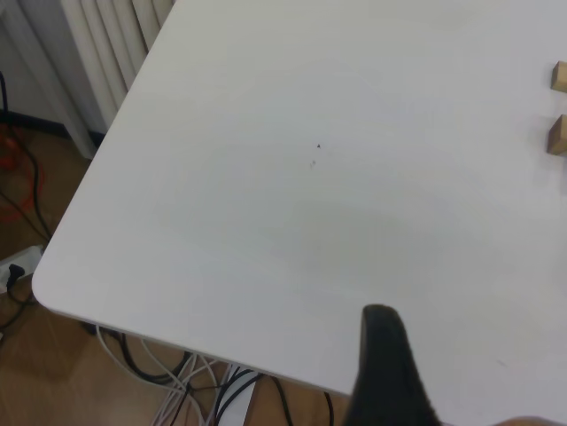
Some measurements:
Distance from the spot at (x=3, y=360) to the wooden floor @ (x=53, y=381)? Measure in meters. Round it.
=> 0.16 m
The wooden floor @ (x=53, y=381) further away than the spot at (x=506, y=271)?
=> yes
Depth estimate for the spot at (x=19, y=126), please. Measure in meters. Round it.
=> 1.89 m
Tell me the distance between the spot at (x=229, y=168) and the spot at (x=57, y=259). Measure in meters. Round it.
=> 0.19 m
Am I right that the spot at (x=253, y=45) is closer to the camera than the spot at (x=82, y=207), or not?
=> no
